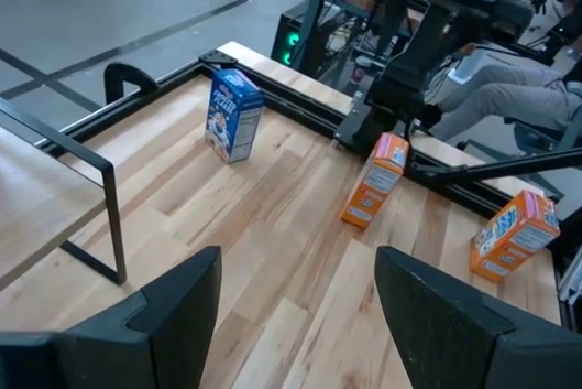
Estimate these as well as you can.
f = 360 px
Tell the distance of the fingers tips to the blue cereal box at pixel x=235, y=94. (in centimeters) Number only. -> 42.2
